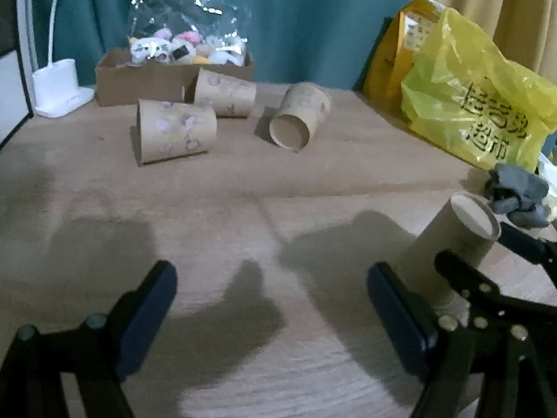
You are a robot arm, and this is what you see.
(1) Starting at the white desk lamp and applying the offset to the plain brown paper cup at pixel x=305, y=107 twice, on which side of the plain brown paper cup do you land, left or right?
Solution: Right
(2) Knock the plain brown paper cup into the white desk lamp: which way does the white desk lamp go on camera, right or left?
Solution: Left
